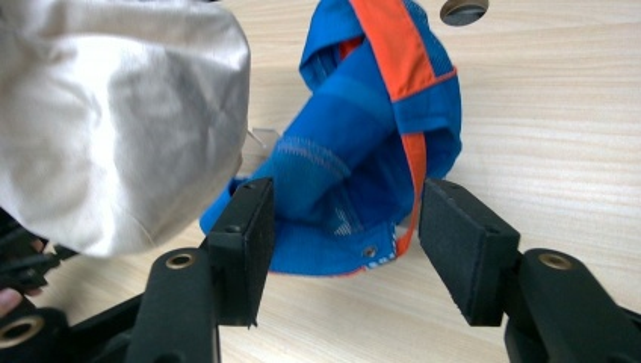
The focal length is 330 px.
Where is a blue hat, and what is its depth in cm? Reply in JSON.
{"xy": [381, 108], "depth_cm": 17.5}
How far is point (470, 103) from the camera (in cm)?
31.1
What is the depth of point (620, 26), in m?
0.281
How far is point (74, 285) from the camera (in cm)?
45.6
